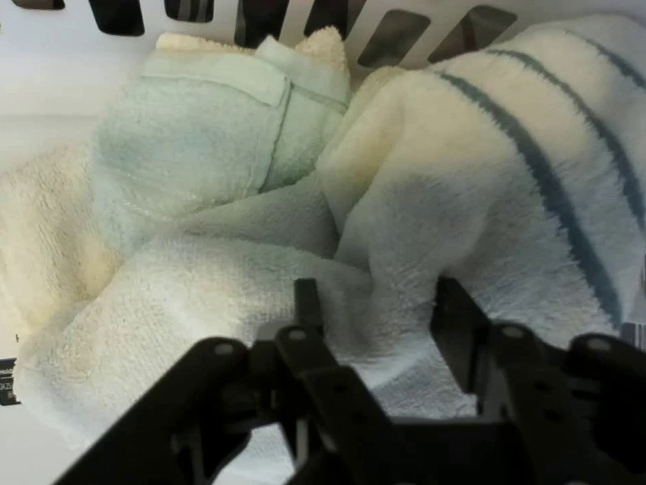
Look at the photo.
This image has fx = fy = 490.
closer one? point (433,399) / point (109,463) The nearer one is point (109,463).
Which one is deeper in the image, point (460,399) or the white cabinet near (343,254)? I can't find the white cabinet in this picture.
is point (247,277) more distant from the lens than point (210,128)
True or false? false
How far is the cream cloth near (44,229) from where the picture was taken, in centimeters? About 24.4 cm from the camera.
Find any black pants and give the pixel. I can't tell, because I don't see any black pants.
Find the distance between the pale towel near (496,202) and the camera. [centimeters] Roughly 16.7 cm.
